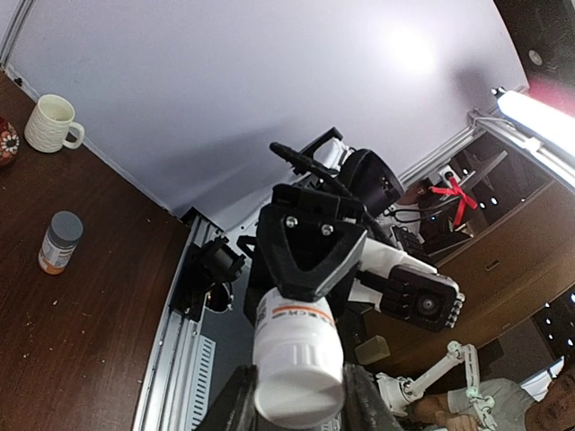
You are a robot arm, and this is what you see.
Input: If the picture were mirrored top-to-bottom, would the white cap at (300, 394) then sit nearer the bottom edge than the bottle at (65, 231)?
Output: no
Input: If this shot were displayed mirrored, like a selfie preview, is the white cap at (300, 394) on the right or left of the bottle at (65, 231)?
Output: left
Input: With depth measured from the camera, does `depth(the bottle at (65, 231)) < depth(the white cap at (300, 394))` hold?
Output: no
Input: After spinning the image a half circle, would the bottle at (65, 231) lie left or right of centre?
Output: right
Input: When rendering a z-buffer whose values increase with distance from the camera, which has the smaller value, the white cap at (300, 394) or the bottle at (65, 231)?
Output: the white cap
